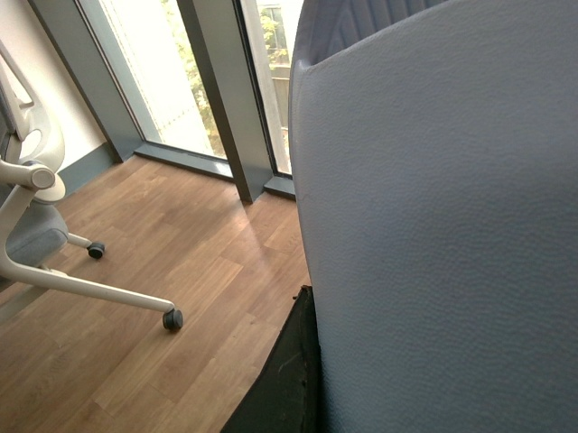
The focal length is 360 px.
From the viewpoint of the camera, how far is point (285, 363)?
6.6 cm

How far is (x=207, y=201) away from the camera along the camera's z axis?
1.37 metres

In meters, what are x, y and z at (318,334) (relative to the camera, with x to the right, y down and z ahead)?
(0.006, 0.024, 0.078)

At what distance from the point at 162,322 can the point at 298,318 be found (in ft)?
3.25

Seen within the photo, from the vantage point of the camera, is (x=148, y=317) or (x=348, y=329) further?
(x=148, y=317)

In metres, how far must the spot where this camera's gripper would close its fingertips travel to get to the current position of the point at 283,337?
0.03

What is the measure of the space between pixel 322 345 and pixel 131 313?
106.9 cm

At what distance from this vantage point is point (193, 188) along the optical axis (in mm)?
1462

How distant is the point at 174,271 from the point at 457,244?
109.0 centimetres

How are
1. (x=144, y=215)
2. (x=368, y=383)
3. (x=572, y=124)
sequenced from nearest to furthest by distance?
(x=368, y=383) < (x=572, y=124) < (x=144, y=215)

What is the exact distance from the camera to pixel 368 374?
0.226 ft

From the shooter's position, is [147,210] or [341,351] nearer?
[341,351]

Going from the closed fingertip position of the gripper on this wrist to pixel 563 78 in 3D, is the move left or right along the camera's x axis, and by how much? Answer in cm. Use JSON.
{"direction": "right", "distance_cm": 6.6}

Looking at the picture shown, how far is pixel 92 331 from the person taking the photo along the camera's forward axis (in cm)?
98.8

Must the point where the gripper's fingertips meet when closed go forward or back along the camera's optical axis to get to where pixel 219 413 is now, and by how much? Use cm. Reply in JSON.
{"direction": "forward", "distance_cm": 65.4}

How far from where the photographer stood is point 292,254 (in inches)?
42.61

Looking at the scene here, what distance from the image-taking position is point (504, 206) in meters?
0.10

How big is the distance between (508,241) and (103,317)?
1122 mm

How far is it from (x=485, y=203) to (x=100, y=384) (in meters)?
1.00

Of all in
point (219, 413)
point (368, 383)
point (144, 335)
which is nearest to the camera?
point (368, 383)

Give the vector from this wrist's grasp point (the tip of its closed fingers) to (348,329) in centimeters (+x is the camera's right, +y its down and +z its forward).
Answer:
(0.5, 0.3, -2.0)

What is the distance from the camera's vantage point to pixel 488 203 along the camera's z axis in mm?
100

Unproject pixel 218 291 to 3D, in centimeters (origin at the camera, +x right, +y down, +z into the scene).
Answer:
(-19.8, 19.7, 101.3)

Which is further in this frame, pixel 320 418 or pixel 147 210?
pixel 147 210

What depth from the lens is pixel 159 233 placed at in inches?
49.73

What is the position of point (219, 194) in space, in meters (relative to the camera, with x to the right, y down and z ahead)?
(-0.265, -0.106, 1.397)

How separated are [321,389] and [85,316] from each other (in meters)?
1.16
